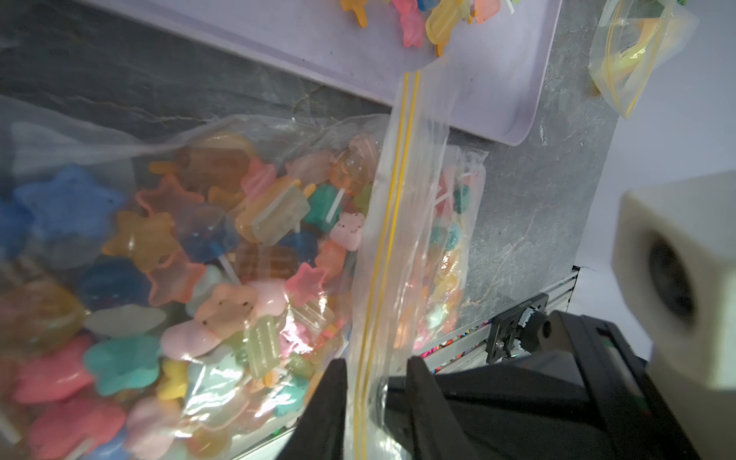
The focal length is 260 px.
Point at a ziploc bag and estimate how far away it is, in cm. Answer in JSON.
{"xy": [645, 31], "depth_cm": 30.0}
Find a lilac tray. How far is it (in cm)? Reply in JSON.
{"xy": [300, 35], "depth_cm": 11.8}
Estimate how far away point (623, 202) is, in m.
0.064
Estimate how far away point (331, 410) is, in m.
0.070
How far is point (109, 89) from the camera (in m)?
0.088
